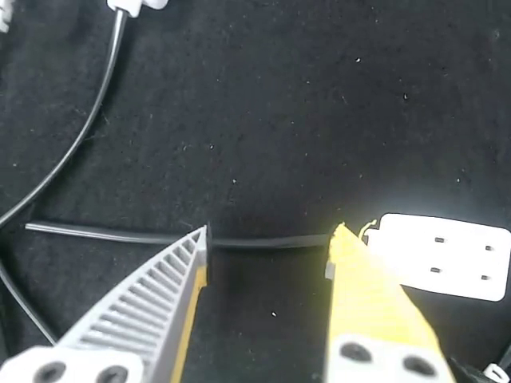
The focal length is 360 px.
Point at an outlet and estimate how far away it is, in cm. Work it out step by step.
Position in the image: (439, 256)
Edge pixels: (428, 291), (440, 217)
Size in the image = sqrt((440 - 428)^2 + (291 - 217)^2) = 75 px
True size ≈ 3.0 cm
Depth = focal length * true size / size in the image = 360 * 3.0 / 75 = 14.4 cm
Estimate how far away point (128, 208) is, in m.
0.143
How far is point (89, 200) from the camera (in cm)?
14.1
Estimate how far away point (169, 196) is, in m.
0.147
